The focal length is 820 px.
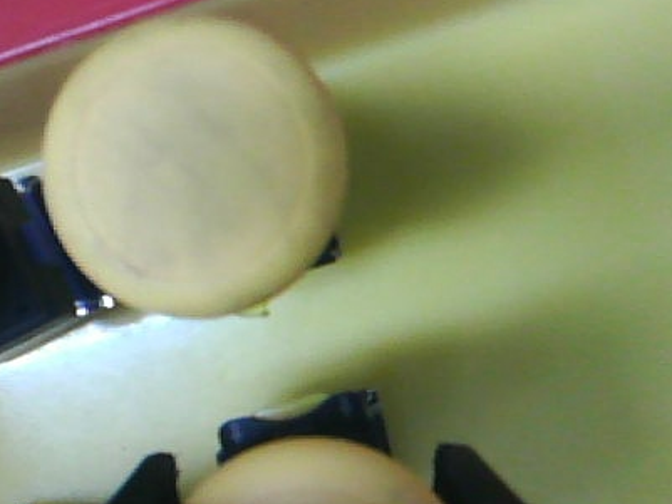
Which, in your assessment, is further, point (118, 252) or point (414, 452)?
point (414, 452)

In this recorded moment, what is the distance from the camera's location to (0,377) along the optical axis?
0.591ft

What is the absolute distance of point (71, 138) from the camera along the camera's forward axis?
0.346 feet

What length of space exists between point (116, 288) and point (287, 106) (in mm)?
32

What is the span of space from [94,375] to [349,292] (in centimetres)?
5.9

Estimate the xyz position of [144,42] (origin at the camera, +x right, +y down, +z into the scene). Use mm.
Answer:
(-24, -26, 105)

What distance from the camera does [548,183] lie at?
180mm

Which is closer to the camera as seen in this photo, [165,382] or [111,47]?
[111,47]

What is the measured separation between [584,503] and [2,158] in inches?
5.74

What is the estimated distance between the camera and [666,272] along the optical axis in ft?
0.59

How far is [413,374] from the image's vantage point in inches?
7.07

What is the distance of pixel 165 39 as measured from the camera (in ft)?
0.34

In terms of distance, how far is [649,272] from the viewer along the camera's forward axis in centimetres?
17.9

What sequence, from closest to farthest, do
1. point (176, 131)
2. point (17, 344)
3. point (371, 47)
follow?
point (176, 131) < point (17, 344) < point (371, 47)

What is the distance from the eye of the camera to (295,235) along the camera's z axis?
105 millimetres

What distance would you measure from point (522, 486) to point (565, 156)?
0.235ft

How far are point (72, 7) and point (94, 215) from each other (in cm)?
6.1

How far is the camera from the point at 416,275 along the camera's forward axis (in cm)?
18.0

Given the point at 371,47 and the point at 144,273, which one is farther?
the point at 371,47

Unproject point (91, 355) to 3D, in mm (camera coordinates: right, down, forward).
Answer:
(-54, 23, 180)

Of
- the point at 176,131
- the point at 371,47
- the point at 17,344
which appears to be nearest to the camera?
the point at 176,131

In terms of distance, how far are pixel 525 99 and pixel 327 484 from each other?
115mm

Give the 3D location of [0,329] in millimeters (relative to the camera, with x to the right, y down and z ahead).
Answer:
(-56, 13, 137)
